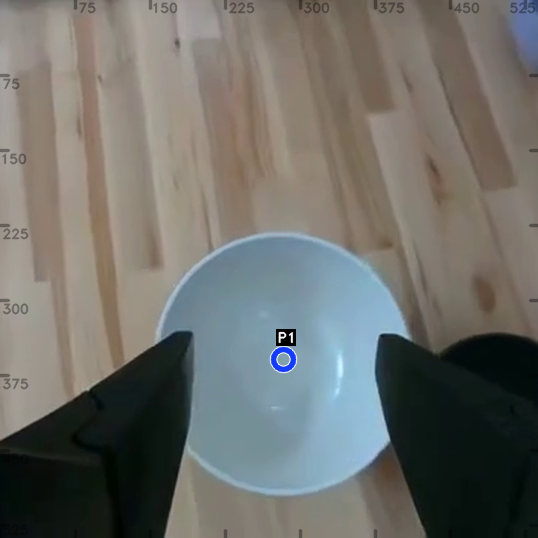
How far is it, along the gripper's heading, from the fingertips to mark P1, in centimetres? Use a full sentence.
Looking down the gripper's axis, the fingertips are behind mark P1 by 21.8 centimetres.
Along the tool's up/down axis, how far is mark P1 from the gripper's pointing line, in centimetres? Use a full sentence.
From the hand camera's perspective, mark P1 is offset from the gripper centerline by 12.6 centimetres down.
